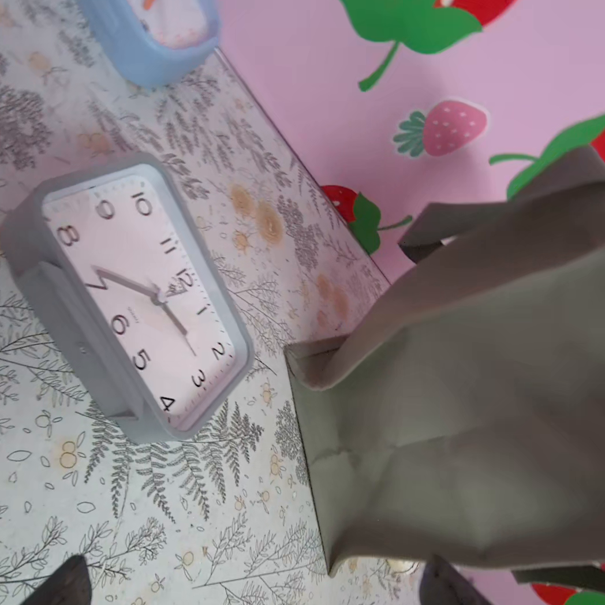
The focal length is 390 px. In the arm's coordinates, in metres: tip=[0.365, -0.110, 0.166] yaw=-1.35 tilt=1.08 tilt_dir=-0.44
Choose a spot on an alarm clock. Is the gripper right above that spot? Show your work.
Alarm clock: at (102, 244)
Spot straight below the gripper: (25, 526)
Error right in the image ≈ 0.007 m
Error up in the image ≈ 0.139 m
Image right, in the arm's axes = (cos(yaw), sin(yaw)) = (cos(-1.35), sin(-1.35)) = (0.219, -0.976)
Image up, in the arm's axes = (-sin(yaw), cos(yaw)) = (0.976, 0.219)
Move = error right × image right + error up × image up = 0.007 × (0.219, -0.976) + 0.139 × (0.976, 0.219) = (0.137, 0.024) m
New position = tip + move = (0.365, -0.110) + (0.137, 0.024) = (0.502, -0.086) m
Length of the move = √(0.137² + 0.024²) = 0.139 m
Lined up (within 0.02 m)? 0.139 ≥ 0.02, so no
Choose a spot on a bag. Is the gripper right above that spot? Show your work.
Bag: at (506, 436)
Spot straight below the gripper: (25, 526)
Error right in the image ≈ 0.268 m
Error up in the image ≈ 0.048 m
Image right, in the arm's axes = (cos(yaw), sin(yaw)) = (cos(-1.35), sin(-1.35)) = (0.219, -0.976)
Image up, in the arm's axes = (-sin(yaw), cos(yaw)) = (0.976, 0.219)
Move = error right × image right + error up × image up = 0.268 × (0.219, -0.976) + 0.048 × (0.976, 0.219) = (0.106, -0.251) m
New position = tip + move = (0.365, -0.110) + (0.106, -0.251) = (0.471, -0.361) m
Length of the move = √(0.106² + (-0.251)²) = 0.272 m
Lined up (within 0.02 m)? 0.272 ≥ 0.02, so no
